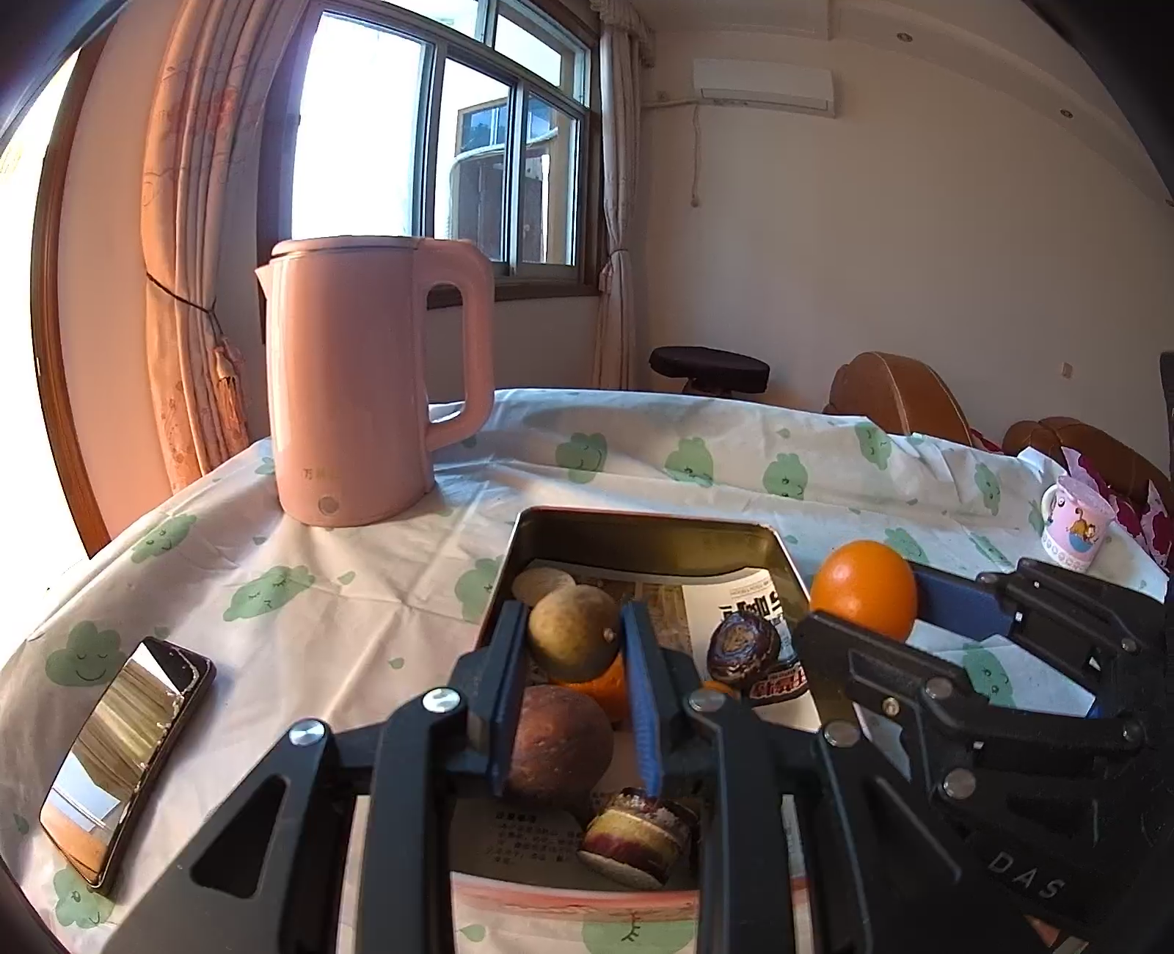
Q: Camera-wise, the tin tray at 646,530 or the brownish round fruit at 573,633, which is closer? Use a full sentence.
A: Depth-wise, of the tin tray at 646,530 and the brownish round fruit at 573,633, the nearer is the brownish round fruit.
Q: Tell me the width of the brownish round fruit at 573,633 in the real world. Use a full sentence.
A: The true width of the brownish round fruit at 573,633 is 2.2 centimetres.
